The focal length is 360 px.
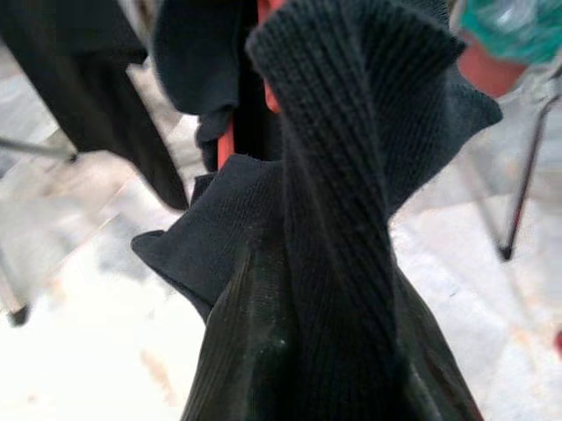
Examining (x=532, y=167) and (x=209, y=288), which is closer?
(x=209, y=288)

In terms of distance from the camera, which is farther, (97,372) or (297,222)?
(97,372)

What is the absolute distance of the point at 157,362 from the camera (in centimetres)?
65.6

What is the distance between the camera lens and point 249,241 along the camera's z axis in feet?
0.247

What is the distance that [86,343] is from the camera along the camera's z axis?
679 millimetres

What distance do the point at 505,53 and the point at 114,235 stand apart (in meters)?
1.063

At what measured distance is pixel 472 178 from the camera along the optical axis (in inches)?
35.61

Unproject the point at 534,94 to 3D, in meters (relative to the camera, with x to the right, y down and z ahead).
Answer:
(0.476, -0.218, 0.666)

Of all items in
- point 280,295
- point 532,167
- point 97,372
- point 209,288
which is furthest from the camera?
point 532,167

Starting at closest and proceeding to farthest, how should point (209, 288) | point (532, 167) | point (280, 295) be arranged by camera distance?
point (280, 295), point (209, 288), point (532, 167)

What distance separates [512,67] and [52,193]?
48.61 inches

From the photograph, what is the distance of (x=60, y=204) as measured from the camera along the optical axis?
0.865 metres

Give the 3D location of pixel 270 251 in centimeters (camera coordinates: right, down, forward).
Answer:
(-0.3, 0.8, 6.8)

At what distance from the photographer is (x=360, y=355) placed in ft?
0.183

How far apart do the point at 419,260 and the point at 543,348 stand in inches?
10.88

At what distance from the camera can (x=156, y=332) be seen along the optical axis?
683mm

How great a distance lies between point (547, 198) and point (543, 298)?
275mm

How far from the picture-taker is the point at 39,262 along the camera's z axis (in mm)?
782

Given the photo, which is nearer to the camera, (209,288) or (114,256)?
(209,288)

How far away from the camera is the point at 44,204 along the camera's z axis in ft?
2.838

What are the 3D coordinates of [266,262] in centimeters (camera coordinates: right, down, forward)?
(-0.3, 1.0, 6.6)
